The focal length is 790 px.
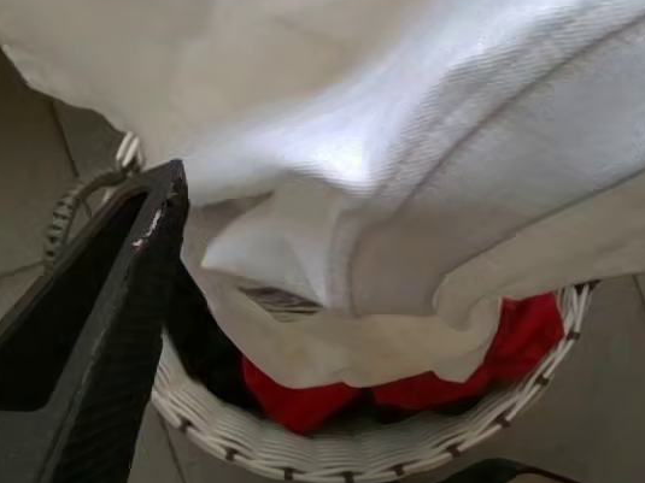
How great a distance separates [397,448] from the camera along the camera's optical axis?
1.921ft

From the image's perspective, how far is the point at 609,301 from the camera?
0.995 metres

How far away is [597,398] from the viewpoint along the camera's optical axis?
38.50 inches

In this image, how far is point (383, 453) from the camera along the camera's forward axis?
0.583 m

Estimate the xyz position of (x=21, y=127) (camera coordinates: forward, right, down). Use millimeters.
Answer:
(870, -330, -126)

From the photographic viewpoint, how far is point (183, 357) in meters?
0.599

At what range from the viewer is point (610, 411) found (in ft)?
3.210

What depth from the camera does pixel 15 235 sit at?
0.867 m

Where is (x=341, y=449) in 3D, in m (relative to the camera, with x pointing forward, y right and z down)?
(0.593, 0.015, 0.157)

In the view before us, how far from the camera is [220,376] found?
0.602 meters

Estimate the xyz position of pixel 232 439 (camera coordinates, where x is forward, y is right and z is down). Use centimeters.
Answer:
(57.8, -6.5, 14.4)

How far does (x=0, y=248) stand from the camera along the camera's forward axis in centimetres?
86.5
